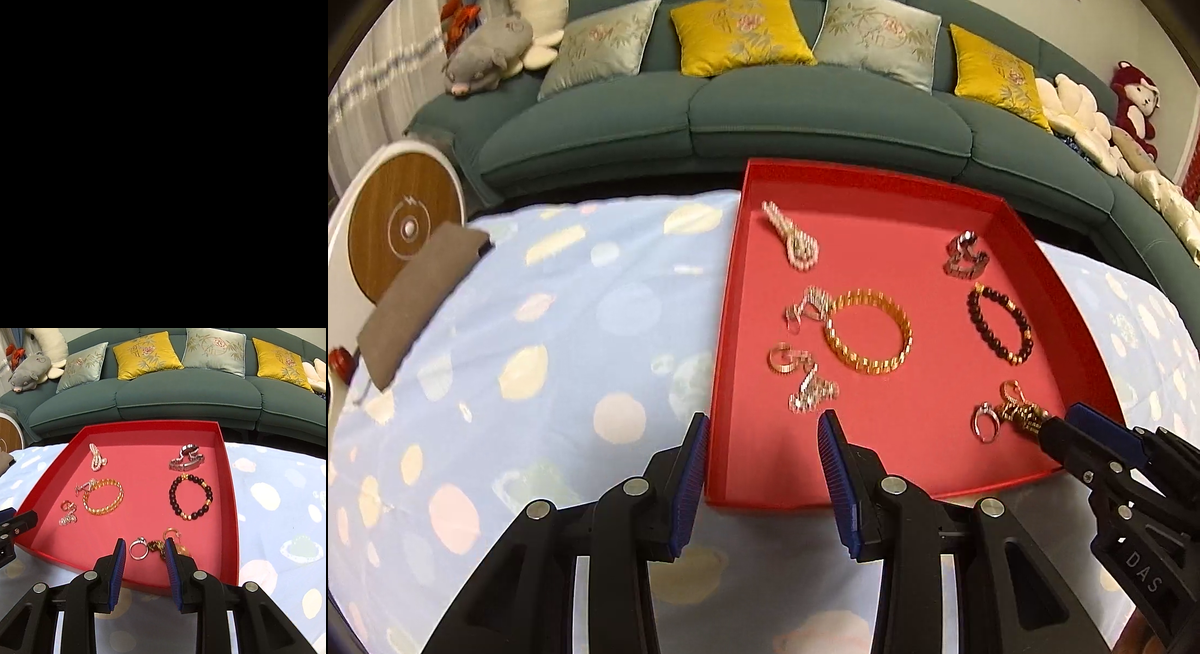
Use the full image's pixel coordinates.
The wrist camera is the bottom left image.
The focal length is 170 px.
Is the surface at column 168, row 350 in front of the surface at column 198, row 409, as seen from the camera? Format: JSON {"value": false}
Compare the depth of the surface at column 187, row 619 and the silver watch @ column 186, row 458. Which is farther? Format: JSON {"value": "silver watch @ column 186, row 458"}
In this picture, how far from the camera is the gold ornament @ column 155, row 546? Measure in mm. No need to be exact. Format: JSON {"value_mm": 170}
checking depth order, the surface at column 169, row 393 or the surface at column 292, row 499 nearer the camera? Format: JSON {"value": "surface at column 292, row 499"}
